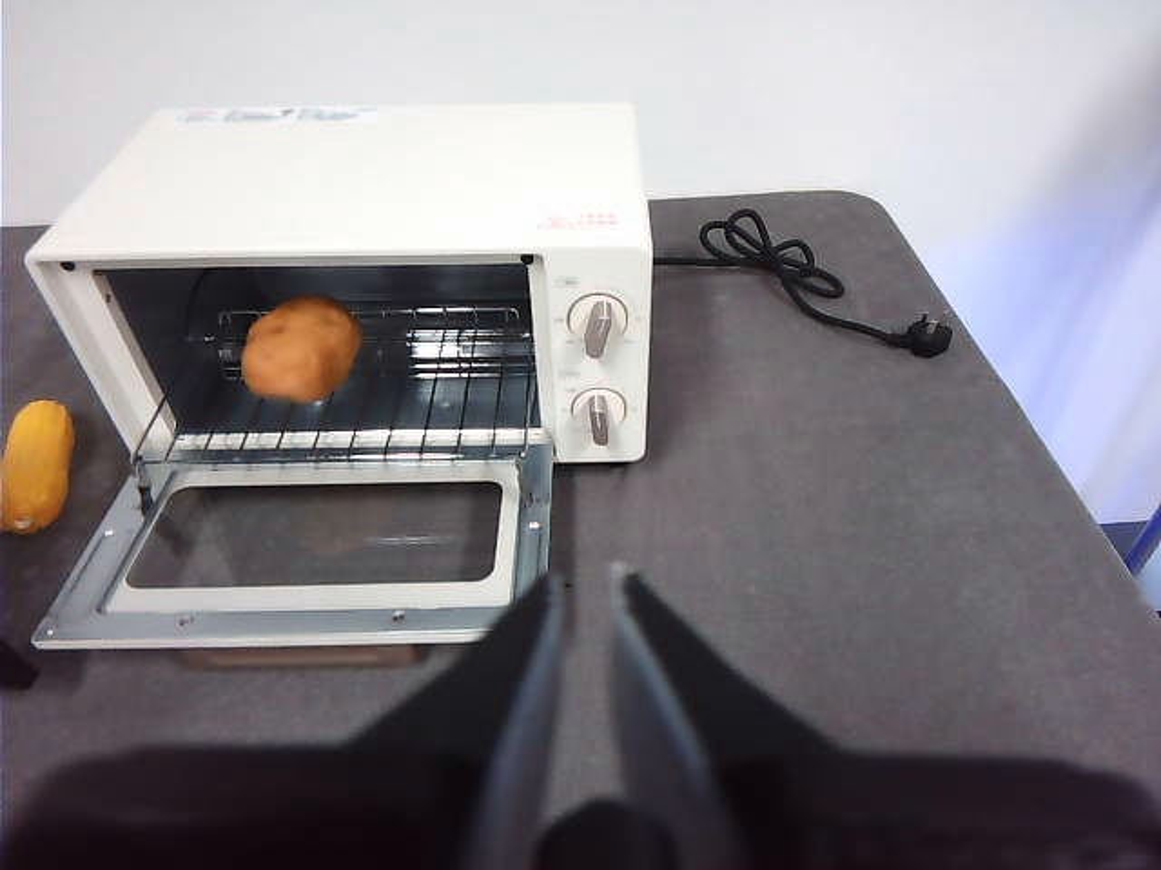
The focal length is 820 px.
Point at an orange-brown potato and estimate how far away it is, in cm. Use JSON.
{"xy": [300, 348], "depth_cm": 51.2}
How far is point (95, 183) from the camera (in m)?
0.52
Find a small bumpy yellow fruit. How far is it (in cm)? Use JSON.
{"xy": [37, 464], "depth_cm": 57.3}
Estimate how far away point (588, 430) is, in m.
0.56
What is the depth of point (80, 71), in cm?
77.9
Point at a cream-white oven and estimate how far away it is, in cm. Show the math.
Position in the image: (363, 173)
Endpoints: (92, 381), (649, 377)
Span in pixels = √((649 - 92)² + (381 - 377)²) = 557 px
Actual span ≈ 35.6 cm
Distance = focal length × actual span / span in pixels = 820 × 35.6 / 557 = 52.4 cm
